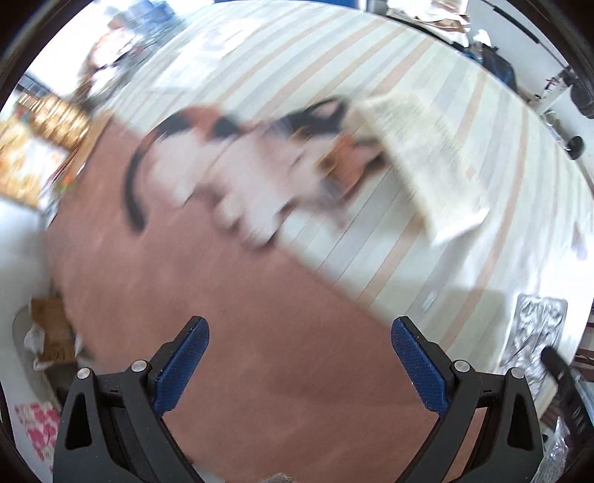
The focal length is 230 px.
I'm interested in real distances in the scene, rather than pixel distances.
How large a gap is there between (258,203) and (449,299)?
17.6cm

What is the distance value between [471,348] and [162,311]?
28.4 centimetres

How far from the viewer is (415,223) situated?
0.16 m

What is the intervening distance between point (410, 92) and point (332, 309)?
0.23 m

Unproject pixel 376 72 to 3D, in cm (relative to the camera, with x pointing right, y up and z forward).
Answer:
(8.5, 19.6, 18.2)

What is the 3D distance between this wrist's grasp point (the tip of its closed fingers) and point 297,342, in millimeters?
49

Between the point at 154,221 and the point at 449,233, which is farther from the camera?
the point at 154,221

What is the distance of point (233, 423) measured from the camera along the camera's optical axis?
0.16 meters

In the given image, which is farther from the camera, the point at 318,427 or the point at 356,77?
the point at 356,77

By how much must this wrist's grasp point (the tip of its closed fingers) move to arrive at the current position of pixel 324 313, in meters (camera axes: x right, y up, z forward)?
(0.020, -0.011, 0.035)

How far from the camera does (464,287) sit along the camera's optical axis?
0.15 m

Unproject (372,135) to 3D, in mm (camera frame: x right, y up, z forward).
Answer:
(66, 102, 175)

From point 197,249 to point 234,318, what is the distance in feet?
0.22

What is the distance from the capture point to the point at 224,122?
19.6 cm

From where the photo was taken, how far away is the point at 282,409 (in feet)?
0.53

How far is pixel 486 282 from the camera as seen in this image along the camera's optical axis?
147mm

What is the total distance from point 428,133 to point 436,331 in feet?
0.53

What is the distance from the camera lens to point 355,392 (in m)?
0.15

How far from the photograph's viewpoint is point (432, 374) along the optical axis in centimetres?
6.4

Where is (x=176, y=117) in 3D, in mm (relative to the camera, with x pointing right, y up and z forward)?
(-144, 159, 207)

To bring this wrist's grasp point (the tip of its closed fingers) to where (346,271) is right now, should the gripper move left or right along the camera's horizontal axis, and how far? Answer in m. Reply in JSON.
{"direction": "right", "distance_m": 0.036}

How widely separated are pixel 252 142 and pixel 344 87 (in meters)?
0.11

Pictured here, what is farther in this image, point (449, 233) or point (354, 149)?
point (354, 149)

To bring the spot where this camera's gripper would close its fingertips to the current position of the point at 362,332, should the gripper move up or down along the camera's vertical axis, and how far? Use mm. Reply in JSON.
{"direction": "down", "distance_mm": 26}

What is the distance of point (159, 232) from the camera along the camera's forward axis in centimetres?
19.2
